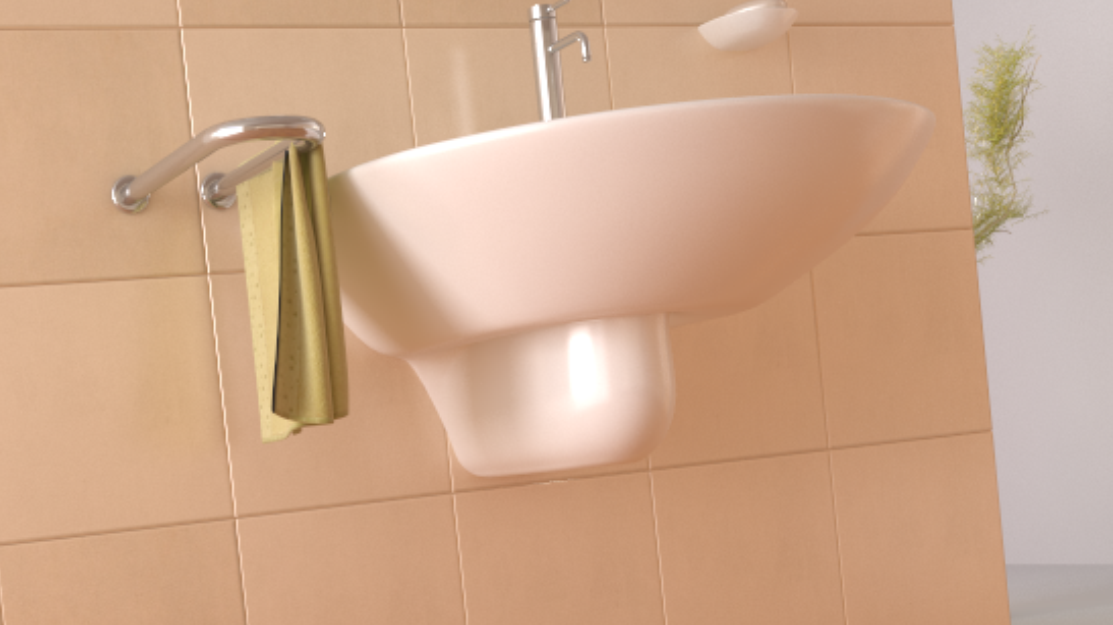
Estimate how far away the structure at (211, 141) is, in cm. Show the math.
Opposite edges: (127, 212), (301, 116)
True span ≈ 19.8 cm
Span in the image = √((301 − 127)² + (212 − 116)²) = 199 px
Focal length ≈ 1800 px
Distance from the camera = focal length × true span / span in the image = 1800 × 19.8 / 199 = 179.1 cm
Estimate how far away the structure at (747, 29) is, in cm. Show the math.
Opposite edges: (706, 42), (796, 9)
True span ≈ 11.6 cm
Span in the image = √((796 − 706)² + (42 − 9)²) = 96 px
Distance from the camera = focal length × true span / span in the image = 1800 × 11.6 / 96 = 217.5 cm
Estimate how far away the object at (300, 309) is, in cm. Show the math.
Opposite edges: (293, 143), (321, 424)
True span ≈ 28.5 cm
Span in the image = √((321 − 293)² + (424 − 143)²) = 282 px
Distance from the camera = focal length × true span / span in the image = 1800 × 28.5 / 282 = 181.9 cm
